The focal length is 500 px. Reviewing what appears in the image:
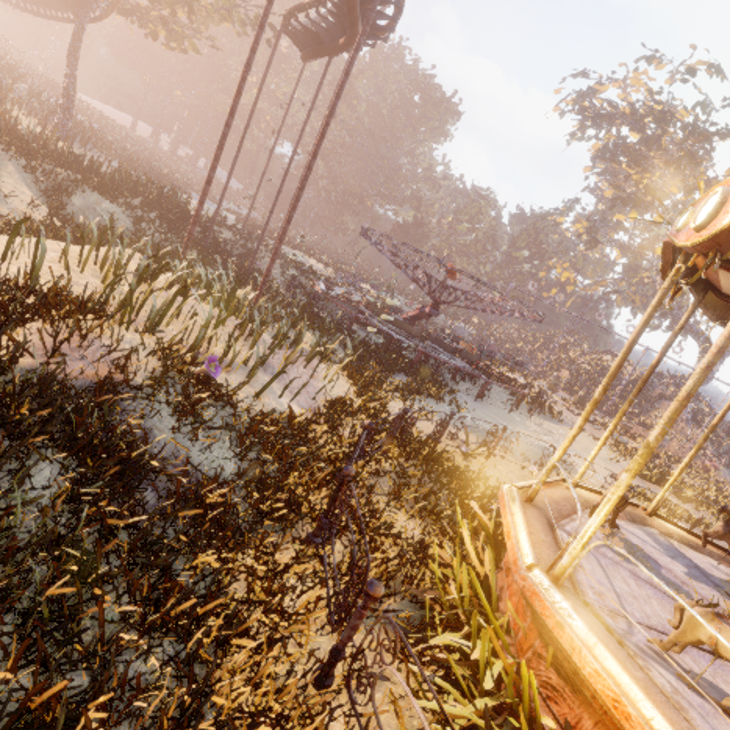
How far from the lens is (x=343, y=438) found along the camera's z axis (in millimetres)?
9046

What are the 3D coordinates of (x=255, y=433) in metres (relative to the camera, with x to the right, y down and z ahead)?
(-1.69, 1.10, 7.61)

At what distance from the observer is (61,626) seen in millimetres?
2857

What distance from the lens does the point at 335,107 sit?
12.3 m

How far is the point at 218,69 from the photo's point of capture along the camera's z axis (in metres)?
61.9

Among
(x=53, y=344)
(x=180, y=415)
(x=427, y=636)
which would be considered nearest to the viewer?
(x=427, y=636)

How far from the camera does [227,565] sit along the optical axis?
16.2 feet

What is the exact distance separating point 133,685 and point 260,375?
6.91 metres

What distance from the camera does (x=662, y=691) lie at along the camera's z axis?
371cm

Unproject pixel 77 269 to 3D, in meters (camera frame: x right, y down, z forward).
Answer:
(-5.52, -1.77, 9.68)

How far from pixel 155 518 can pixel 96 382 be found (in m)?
2.11

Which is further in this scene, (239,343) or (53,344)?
(239,343)

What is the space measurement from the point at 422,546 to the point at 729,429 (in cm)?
4980

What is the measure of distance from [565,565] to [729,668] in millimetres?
2044

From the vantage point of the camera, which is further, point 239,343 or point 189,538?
point 239,343

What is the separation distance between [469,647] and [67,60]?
3428cm

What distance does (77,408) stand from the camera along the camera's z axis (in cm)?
498

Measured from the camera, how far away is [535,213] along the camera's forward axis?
7823cm

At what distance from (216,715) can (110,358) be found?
452cm

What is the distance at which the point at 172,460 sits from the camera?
6.01 m

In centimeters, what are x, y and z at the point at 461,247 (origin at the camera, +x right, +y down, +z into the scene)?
(1521, -1795, 8167)

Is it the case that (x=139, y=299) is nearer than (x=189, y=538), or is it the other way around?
(x=189, y=538)

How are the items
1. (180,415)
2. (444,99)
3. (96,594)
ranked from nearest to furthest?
(96,594) < (180,415) < (444,99)
